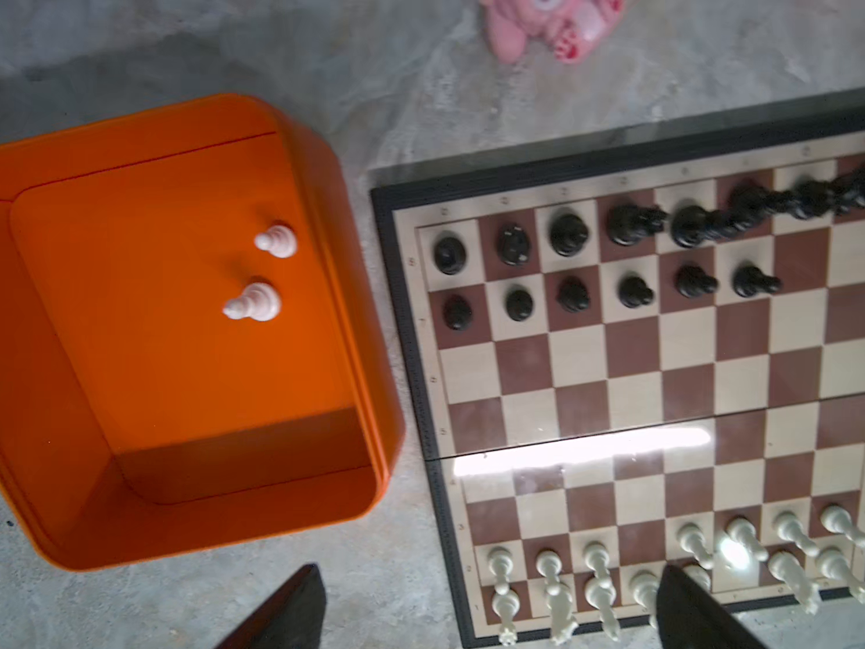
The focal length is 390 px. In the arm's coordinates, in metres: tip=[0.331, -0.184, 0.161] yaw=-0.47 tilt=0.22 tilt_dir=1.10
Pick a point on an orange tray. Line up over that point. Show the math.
Orange tray: at (166, 427)
Where the gripper would land: (485, 391)
Gap right in the image ≈ -0.195 m
Gap up in the image ≈ -0.025 m
Image right, in the arm's axes = (cos(yaw), sin(yaw)) = (cos(-0.47), sin(-0.47)) = (0.892, -0.453)
Image up, in the arm's axes = (-sin(yaw), cos(yaw)) = (0.453, 0.892)
Move = gap right × image right + gap up × image up = -0.195 × (0.892, -0.453) + (-0.025) × (0.453, 0.892) = (-0.185, 0.066) m
New position = tip + move = (0.331, -0.184) + (-0.185, 0.066) = (0.146, -0.118) m
Distance to move = √((-0.185)² + 0.066²) = 0.196 m
Lined up to begin with (within 0.02 m)? 0.196 ≥ 0.02, so no
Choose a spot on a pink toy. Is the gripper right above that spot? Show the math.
Pink toy: at (573, 25)
Where the gripper would land: (485, 391)
Gap right in the image ≈ 0.039 m
Gap up in the image ≈ 0.162 m
Image right, in the arm's axes = (cos(yaw), sin(yaw)) = (cos(-0.47), sin(-0.47)) = (0.892, -0.453)
Image up, in the arm's axes = (-sin(yaw), cos(yaw)) = (0.453, 0.892)
Move = gap right × image right + gap up × image up = 0.039 × (0.892, -0.453) + 0.162 × (0.453, 0.892) = (0.108, 0.127) m
New position = tip + move = (0.331, -0.184) + (0.108, 0.127) = (0.439, -0.057) m
Distance to move = √(0.108² + 0.127²) = 0.167 m
Lined up (within 0.02 m)? 0.167 ≥ 0.02, so no
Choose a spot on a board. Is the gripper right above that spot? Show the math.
Board: at (739, 398)
Where the gripper would land: (485, 391)
Gap right in the image ≈ 0.150 m
Gap up in the image ≈ -0.004 m
Image right, in the arm's axes = (cos(yaw), sin(yaw)) = (cos(-0.47), sin(-0.47)) = (0.892, -0.453)
Image up, in the arm's axes = (-sin(yaw), cos(yaw)) = (0.453, 0.892)
Move = gap right × image right + gap up × image up = 0.150 × (0.892, -0.453) + (-0.004) × (0.453, 0.892) = (0.132, -0.072) m
New position = tip + move = (0.331, -0.184) + (0.132, -0.072) = (0.463, -0.256) m
Distance to move = √(0.132² + (-0.072)²) = 0.150 m
Lined up (within 0.02 m)? 0.150 ≥ 0.02, so no
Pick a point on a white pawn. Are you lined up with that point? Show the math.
White pawn: at (836, 519)
Where the gripper would land: (485, 391)
Gap right in the image ≈ 0.220 m
Gap up in the image ≈ -0.077 m
Image right, in the arm's axes = (cos(yaw), sin(yaw)) = (cos(-0.47), sin(-0.47)) = (0.892, -0.453)
Image up, in the arm's axes = (-sin(yaw), cos(yaw)) = (0.453, 0.892)
Move = gap right × image right + gap up × image up = 0.220 × (0.892, -0.453) + (-0.077) × (0.453, 0.892) = (0.161, -0.168) m
New position = tip + move = (0.331, -0.184) + (0.161, -0.168) = (0.492, -0.352) m
Distance to move = √(0.161² + (-0.168)²) = 0.233 m
Lined up (within 0.02 m)? 0.233 ≥ 0.02, so no
